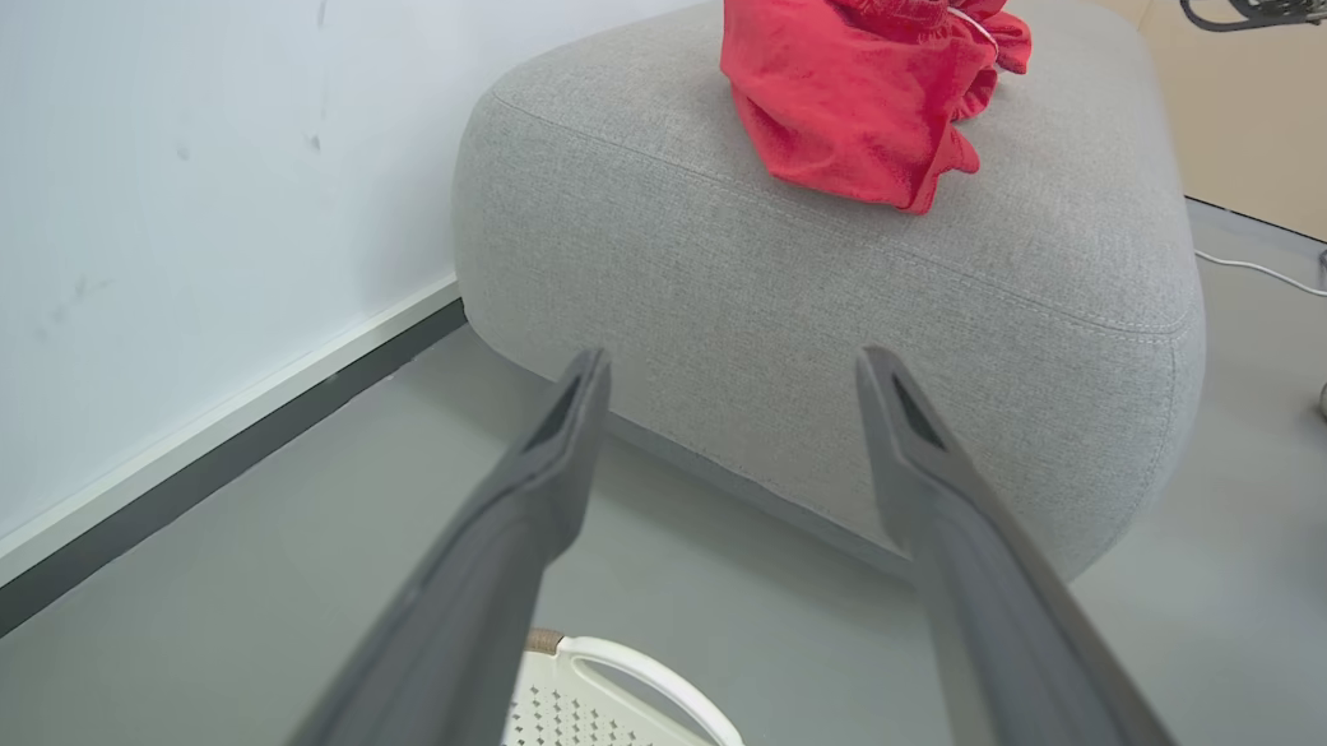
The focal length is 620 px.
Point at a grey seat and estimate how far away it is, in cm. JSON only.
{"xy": [640, 248], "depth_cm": 40.7}
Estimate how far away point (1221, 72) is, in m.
1.147
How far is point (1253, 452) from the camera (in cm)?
73.7
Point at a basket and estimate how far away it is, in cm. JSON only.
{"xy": [583, 732], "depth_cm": 35.9}
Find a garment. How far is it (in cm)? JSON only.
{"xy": [872, 47], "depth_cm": 33.3}
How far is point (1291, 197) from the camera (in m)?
1.199
